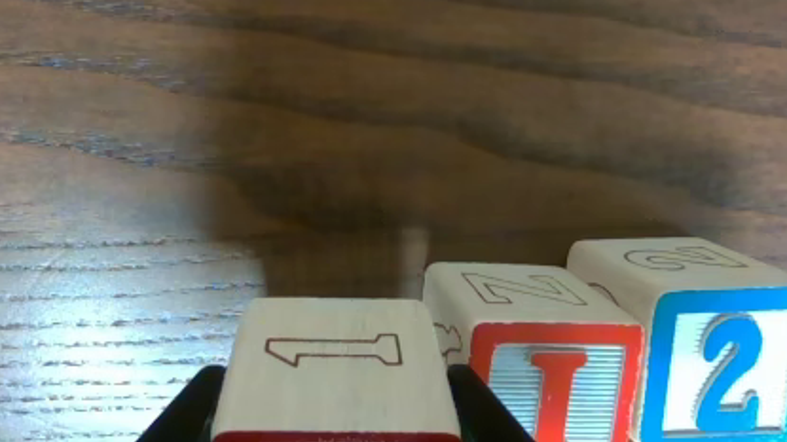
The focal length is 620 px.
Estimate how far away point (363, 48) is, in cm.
11.6
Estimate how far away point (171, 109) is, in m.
0.115
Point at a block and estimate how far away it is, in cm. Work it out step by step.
Pixel: (336, 433)
Edge pixels: (219, 409), (454, 409)
Span in the image = 454 - 219 = 235 px
True span ~ 2.9 cm
Distance from the camera = focal length * true span / span in the image = 620 * 2.9 / 235 = 7.7 cm
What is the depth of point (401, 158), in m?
0.121
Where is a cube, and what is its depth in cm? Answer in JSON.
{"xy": [547, 340], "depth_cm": 9.7}
